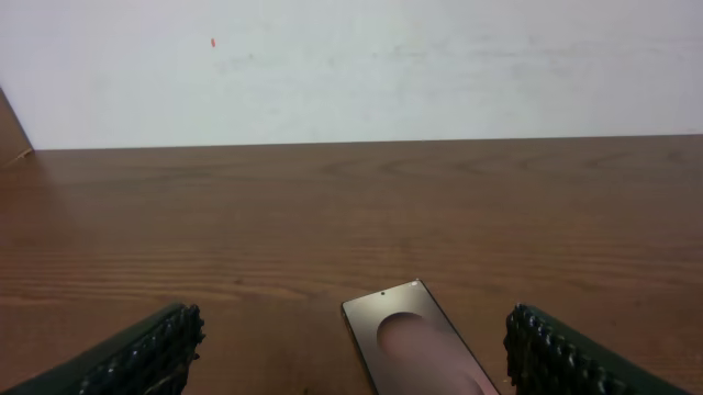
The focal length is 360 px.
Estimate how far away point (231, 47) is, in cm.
52.8
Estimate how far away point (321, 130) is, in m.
0.599
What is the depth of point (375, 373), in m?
0.248
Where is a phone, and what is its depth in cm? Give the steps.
Position in the image: (415, 356)
Edge pixels: (366, 370), (457, 333)
Size in pixels = √((457 − 366)² + (370 − 333)²) = 98 px
Actual size ≈ 7.5 cm
Distance from the camera = focal length × actual size / size in pixels = 360 × 7.5 / 98 = 27.6 cm
